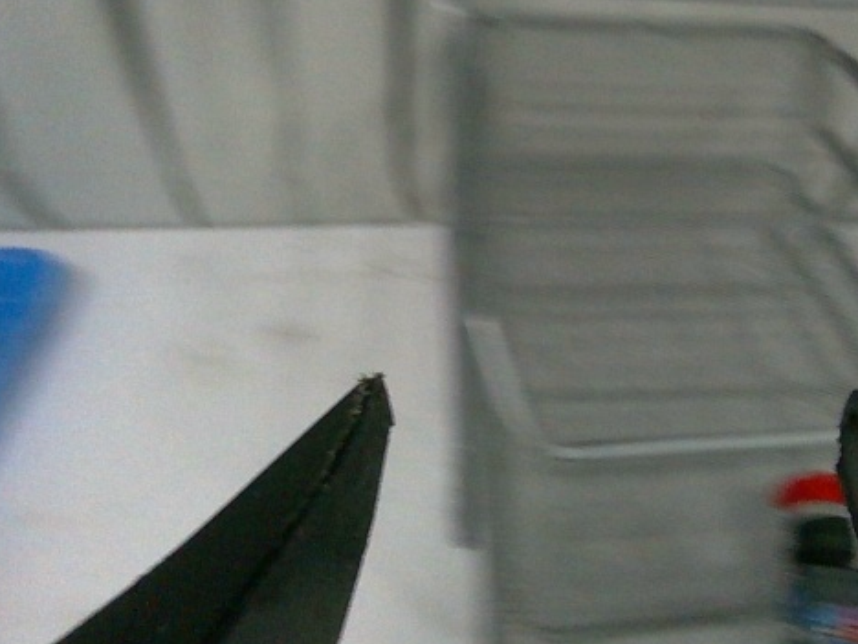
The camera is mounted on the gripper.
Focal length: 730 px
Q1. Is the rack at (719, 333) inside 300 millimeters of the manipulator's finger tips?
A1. no

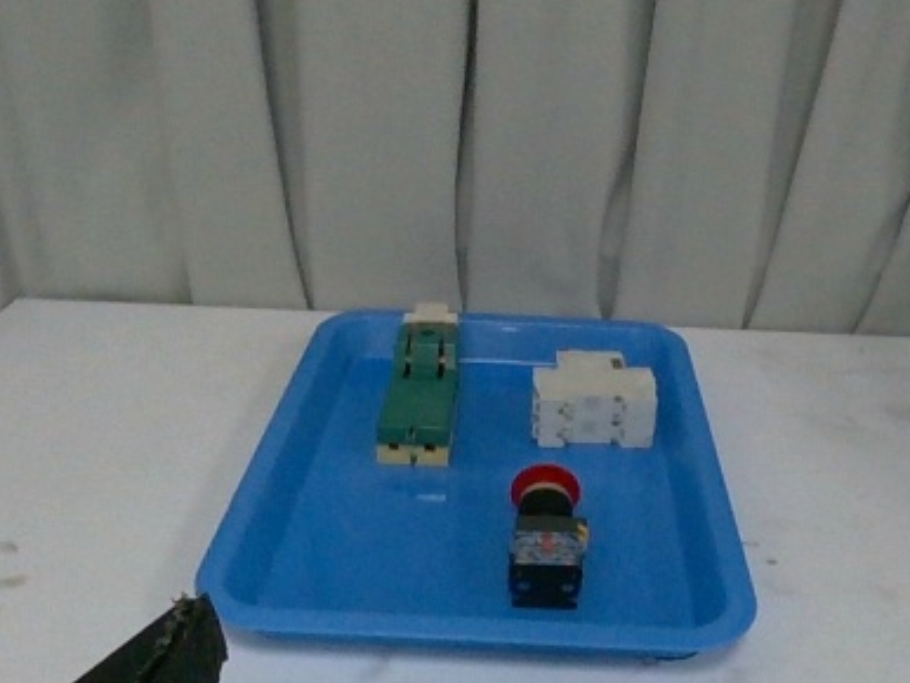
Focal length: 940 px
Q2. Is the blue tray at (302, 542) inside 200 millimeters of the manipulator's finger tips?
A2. no

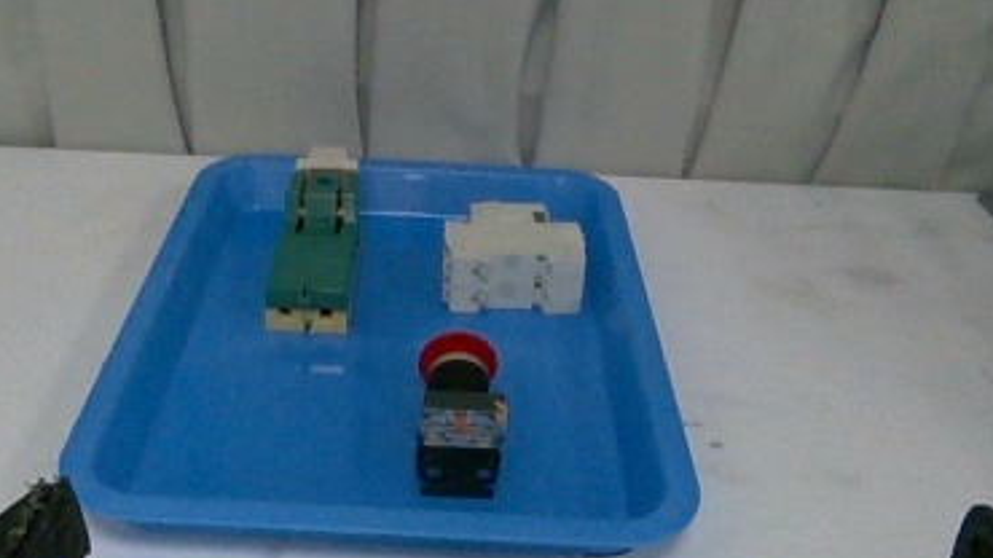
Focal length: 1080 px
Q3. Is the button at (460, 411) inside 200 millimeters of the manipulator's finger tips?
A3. no

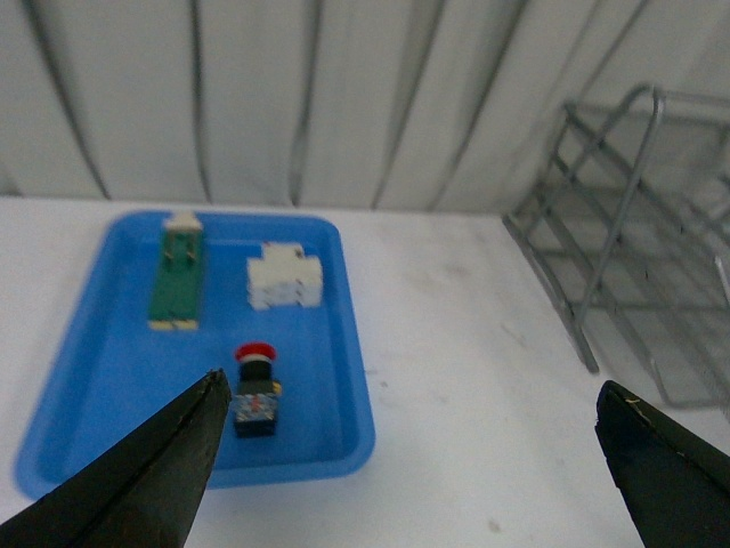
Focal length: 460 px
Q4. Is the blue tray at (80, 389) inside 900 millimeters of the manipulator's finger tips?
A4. yes

